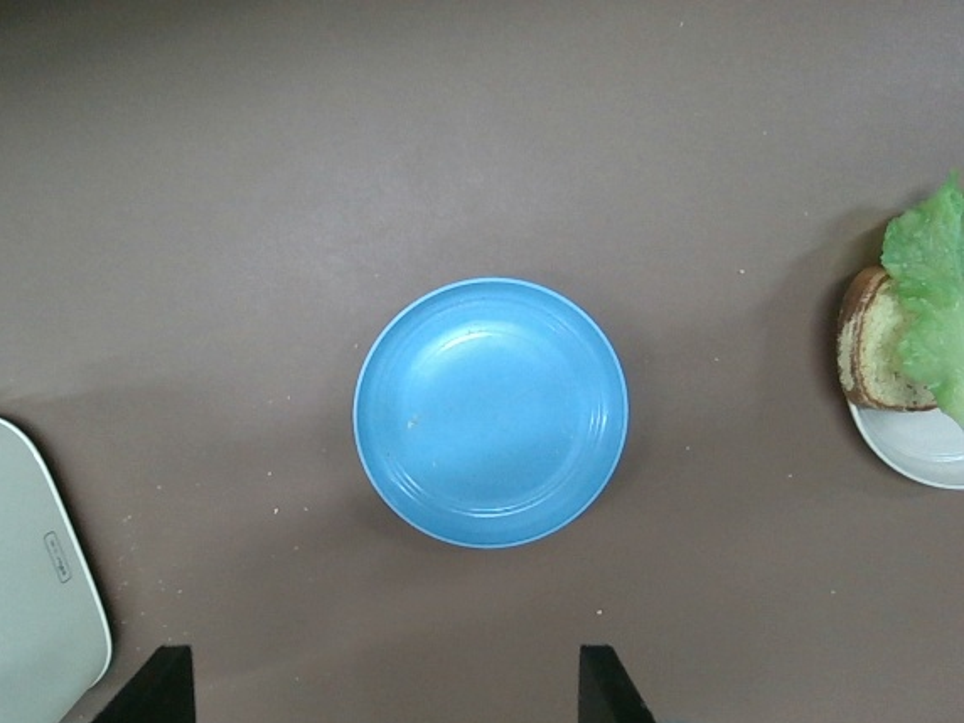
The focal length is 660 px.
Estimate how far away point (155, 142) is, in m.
0.458
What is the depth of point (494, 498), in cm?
49.5
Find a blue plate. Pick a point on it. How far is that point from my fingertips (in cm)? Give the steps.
Where the fingertips would meet: at (389, 658), depth ≈ 16.4 cm
Blue plate: at (489, 403), depth ≈ 48.5 cm
Forward = object depth − fingertip depth = 48.5 − 16.4 = 32.1 cm
Right of the fingertips ≈ 5.4 cm
Down from the fingertips ≈ -6.8 cm
Distance = √(forward² + right² + down²) = √(32.1² + 5.4² + (-6.8)²) = 33.3 cm
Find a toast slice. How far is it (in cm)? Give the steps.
Pixel: (872, 321)
Opposite edges: (852, 282), (894, 410)
Apparent size = √((894 − 852)² + (410 − 282)²) = 135 px
Physical size ≈ 9.7 cm
Depth = focal length × physical size ÷ apparent size = 660 × 9.7 ÷ 135 = 47.4 cm
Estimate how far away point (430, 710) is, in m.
0.536
